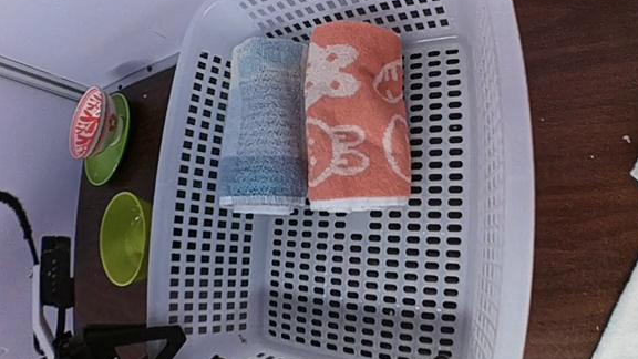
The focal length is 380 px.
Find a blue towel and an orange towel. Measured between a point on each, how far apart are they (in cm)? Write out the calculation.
Blue towel: at (264, 151), depth ≈ 28.3 cm
Orange towel: at (354, 105), depth ≈ 25.2 cm
Difference across the image ≈ 7.2 cm
Depth difference = 28.3 - 25.2 = 3.1 cm
Total distance = sqrt(difference across the image^2 + depth difference^2) = sqrt(7.2^2 + 3.1^2) = 7.8 cm
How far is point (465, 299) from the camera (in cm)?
24.5
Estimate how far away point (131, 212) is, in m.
0.434
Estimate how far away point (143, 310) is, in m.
0.437
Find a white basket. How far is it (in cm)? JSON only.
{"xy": [330, 310], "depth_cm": 29.8}
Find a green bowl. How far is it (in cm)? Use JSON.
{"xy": [129, 214], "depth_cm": 43.7}
